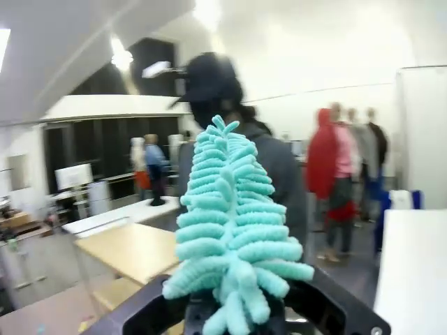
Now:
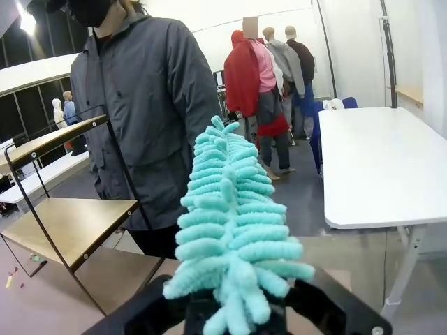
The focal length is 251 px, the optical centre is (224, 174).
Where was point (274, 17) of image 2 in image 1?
[354, 90]
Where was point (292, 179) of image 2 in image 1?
[351, 263]
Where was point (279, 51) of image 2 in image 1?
[357, 134]
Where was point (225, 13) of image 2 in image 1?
[308, 81]
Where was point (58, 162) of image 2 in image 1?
[131, 208]
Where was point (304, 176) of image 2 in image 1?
[362, 262]
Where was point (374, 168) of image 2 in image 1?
[424, 288]
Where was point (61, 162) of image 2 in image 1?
[135, 209]
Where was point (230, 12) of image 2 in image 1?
[312, 81]
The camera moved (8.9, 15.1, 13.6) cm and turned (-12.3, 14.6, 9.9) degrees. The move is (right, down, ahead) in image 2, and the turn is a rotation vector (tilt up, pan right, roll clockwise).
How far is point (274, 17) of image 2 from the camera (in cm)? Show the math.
In image 1: (354, 90)
Lens distortion: too large to triangulate
Depth ≈ 459.3 cm
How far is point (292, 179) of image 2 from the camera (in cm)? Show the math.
In image 1: (351, 263)
Lens distortion: too large to triangulate
Depth ≈ 236.3 cm
